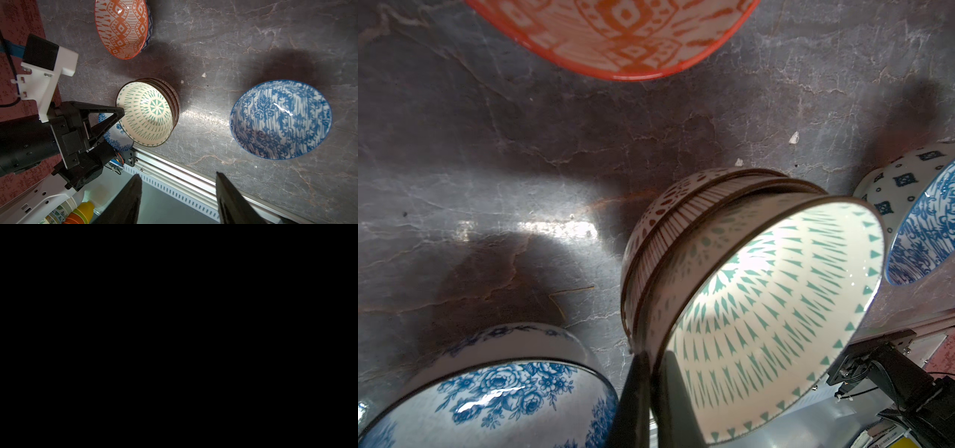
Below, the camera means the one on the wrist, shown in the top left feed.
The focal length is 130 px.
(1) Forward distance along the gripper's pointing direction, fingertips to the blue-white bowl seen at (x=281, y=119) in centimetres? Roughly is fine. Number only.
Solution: 12
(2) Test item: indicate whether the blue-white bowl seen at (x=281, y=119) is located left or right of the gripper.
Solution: right
